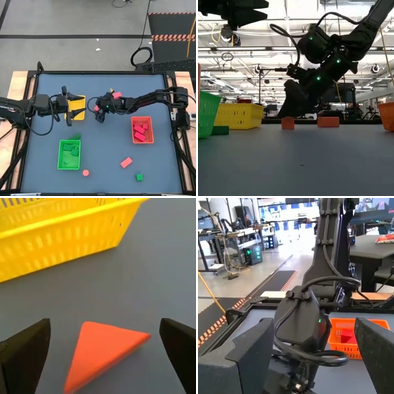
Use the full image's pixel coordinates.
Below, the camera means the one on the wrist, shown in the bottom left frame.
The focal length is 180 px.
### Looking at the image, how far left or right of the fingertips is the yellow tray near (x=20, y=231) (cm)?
5.0 left

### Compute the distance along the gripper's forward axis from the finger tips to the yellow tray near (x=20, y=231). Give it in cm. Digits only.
1.7

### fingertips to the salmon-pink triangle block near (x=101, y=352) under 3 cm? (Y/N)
Y.

